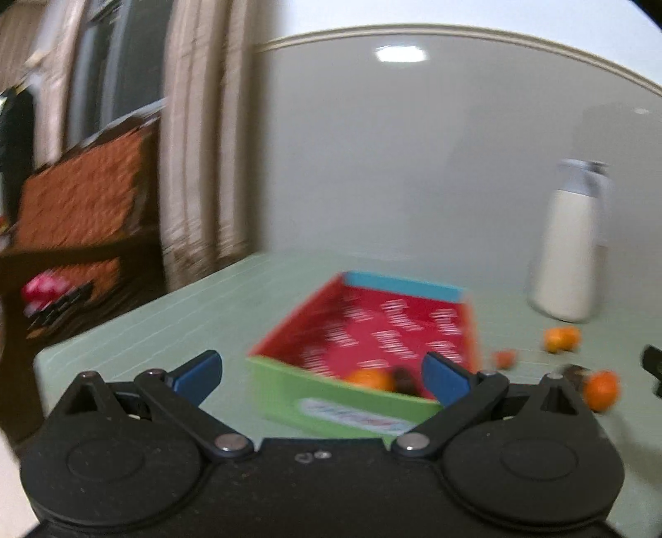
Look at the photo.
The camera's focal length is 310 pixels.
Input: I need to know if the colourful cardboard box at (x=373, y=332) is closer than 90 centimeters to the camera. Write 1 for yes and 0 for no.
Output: 1
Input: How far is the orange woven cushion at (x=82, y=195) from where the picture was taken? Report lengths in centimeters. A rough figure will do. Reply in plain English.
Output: The camera sees the orange woven cushion at (x=82, y=195) at a depth of 79 centimeters.
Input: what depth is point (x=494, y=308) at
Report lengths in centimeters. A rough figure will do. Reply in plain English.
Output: Point (x=494, y=308) sits 45 centimeters from the camera.
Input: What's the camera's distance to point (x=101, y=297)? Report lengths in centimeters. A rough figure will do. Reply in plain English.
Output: From the lens, point (x=101, y=297) is about 62 centimeters away.
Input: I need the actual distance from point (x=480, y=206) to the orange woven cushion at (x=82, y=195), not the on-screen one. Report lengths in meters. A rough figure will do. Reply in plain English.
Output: The straight-line distance between point (x=480, y=206) and the orange woven cushion at (x=82, y=195) is 1.18 meters.
